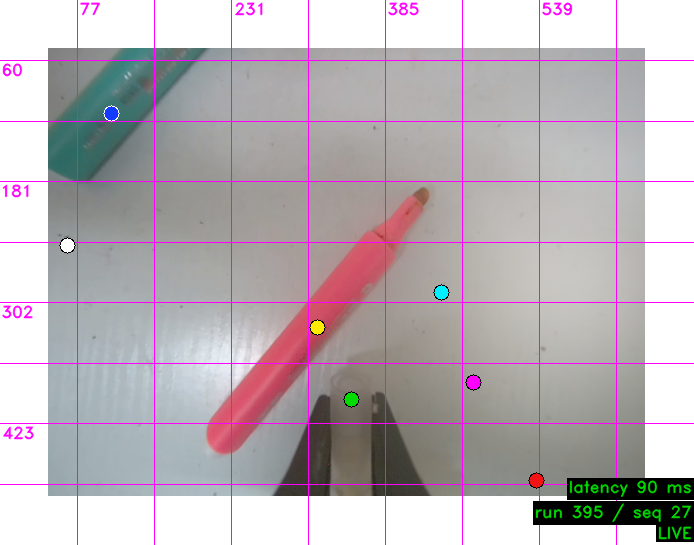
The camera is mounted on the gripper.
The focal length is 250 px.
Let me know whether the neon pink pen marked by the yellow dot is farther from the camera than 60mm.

Yes

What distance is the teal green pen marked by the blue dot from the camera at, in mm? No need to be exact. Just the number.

92

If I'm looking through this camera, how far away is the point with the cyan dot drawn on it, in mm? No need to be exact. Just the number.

101

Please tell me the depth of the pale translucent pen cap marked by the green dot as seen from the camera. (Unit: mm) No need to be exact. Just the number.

97

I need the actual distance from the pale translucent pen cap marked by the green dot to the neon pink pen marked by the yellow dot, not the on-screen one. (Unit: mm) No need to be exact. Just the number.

30

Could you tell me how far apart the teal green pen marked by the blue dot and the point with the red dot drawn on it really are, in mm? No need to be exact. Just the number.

211

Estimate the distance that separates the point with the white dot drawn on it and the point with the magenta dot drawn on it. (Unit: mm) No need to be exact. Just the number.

171

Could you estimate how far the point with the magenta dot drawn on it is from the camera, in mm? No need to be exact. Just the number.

102

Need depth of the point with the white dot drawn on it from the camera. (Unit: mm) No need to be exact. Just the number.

102

